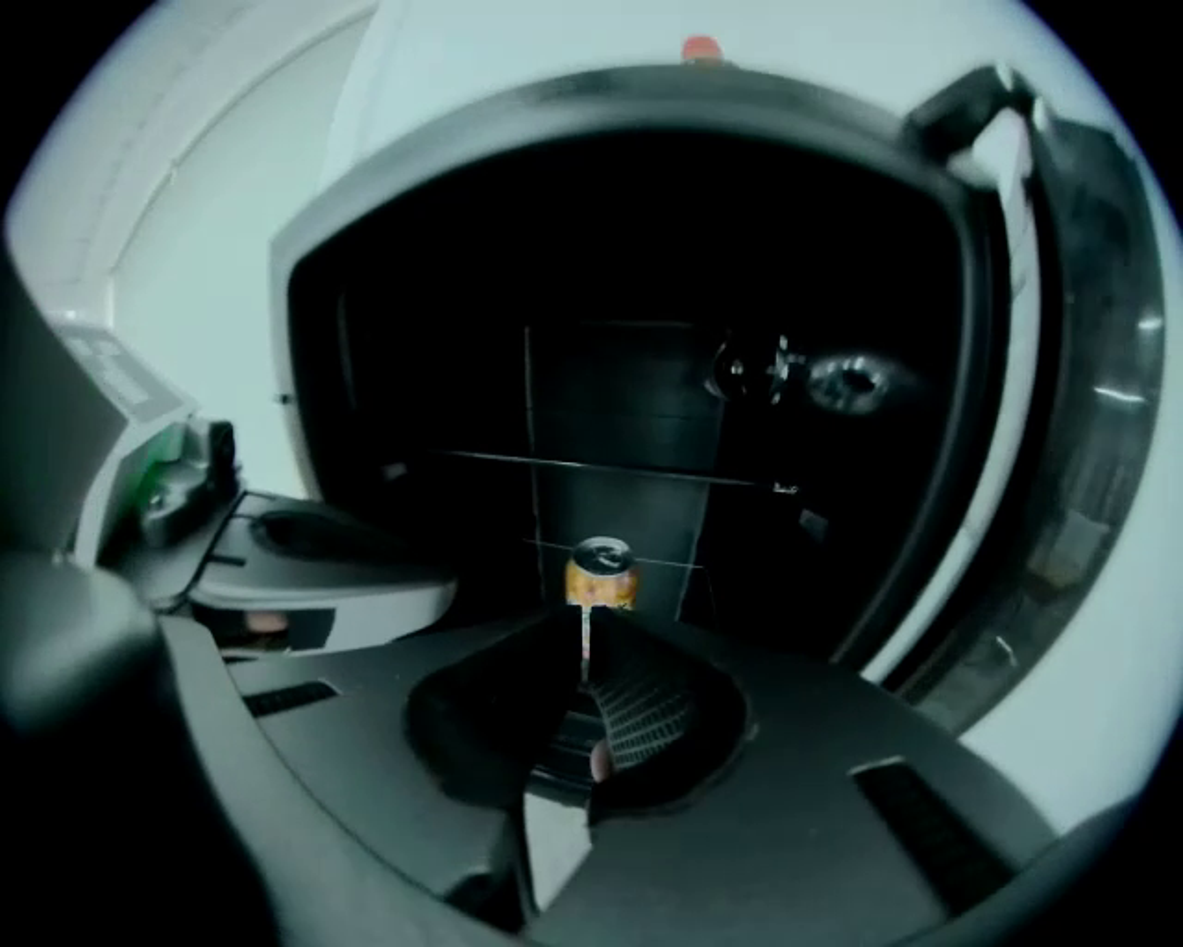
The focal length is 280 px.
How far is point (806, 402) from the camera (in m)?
0.119
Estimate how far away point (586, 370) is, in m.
0.365
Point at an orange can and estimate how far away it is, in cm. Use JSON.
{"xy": [601, 574], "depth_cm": 21.7}
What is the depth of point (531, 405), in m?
0.401
